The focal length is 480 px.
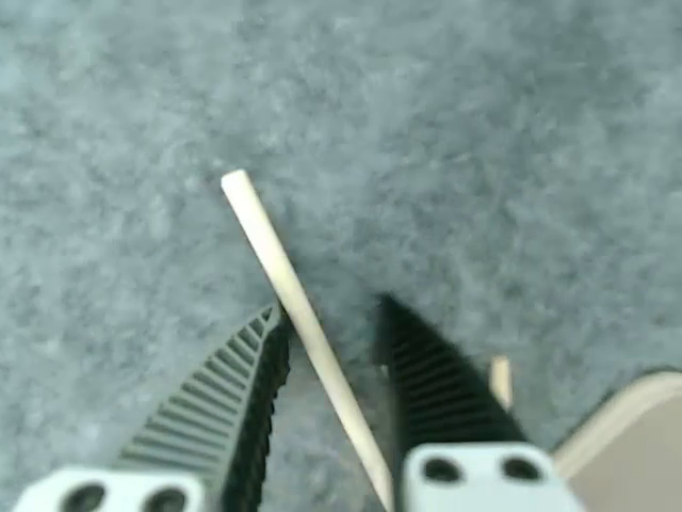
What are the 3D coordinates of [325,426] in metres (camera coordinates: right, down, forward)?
(-0.004, 0.045, 0.129)

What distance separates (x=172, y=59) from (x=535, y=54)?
0.076 meters

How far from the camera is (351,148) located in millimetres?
107

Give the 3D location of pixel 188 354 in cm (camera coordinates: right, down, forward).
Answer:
(-3.8, 2.4, 12.2)

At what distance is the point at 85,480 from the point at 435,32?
0.336 feet

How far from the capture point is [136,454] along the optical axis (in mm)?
83

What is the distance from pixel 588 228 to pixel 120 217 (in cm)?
10.9

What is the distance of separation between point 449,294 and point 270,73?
0.066m

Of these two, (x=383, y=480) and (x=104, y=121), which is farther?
(x=383, y=480)

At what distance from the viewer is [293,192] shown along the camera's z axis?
11.0 centimetres

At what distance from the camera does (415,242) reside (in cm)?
11.4

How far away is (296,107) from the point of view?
0.340ft

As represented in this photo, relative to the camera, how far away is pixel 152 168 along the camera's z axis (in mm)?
106

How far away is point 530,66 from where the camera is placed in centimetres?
10.2

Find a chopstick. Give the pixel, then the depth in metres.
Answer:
(268, 245), 0.112 metres

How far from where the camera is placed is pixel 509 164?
0.357 ft
